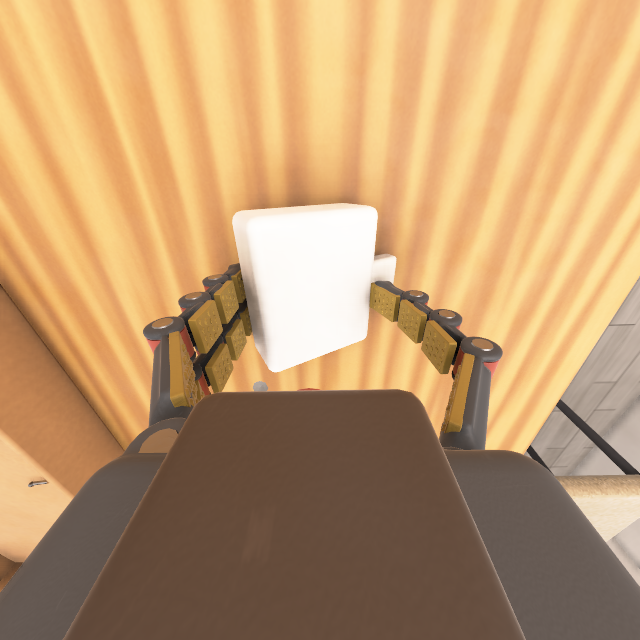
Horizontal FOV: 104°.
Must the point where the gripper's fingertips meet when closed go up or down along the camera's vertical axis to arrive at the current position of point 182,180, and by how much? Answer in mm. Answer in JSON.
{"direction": "up", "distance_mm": 77}

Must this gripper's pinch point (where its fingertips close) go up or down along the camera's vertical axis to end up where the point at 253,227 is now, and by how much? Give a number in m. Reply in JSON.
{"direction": "up", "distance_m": 0.027}

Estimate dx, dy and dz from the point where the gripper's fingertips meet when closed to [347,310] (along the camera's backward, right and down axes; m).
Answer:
(0.005, 0.017, 0.009)

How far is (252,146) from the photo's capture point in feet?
0.50

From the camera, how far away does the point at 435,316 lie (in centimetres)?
12.2

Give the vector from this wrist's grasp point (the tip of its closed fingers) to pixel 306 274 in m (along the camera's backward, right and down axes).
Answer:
(0.032, -0.009, -0.010)

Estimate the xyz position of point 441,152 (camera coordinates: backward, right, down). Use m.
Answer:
(-0.154, 0.076, -0.105)

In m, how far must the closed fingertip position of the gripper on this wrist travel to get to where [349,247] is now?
0.04

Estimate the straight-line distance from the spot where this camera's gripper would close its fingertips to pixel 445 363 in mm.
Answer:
87

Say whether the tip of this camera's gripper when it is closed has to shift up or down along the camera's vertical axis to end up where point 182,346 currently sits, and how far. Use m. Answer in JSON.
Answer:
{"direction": "down", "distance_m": 0.025}

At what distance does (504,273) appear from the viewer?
194 mm

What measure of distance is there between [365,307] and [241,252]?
0.289ft

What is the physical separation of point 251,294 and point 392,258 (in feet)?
0.32

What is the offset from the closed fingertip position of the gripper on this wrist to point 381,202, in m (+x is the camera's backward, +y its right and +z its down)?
(0.000, 0.041, -0.065)

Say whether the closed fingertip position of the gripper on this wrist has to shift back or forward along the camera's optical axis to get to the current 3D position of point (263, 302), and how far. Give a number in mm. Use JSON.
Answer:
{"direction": "back", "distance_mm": 37}

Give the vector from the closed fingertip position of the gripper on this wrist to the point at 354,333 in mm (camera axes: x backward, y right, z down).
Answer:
(-9, 23, 25)

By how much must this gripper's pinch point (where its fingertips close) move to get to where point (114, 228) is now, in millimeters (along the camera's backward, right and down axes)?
(-10, -151, -51)

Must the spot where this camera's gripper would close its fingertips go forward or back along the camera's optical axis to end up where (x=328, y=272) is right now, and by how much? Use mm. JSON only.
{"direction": "back", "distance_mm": 25}

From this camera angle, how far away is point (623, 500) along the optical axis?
81.8 centimetres

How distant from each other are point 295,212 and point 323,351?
3.52 inches
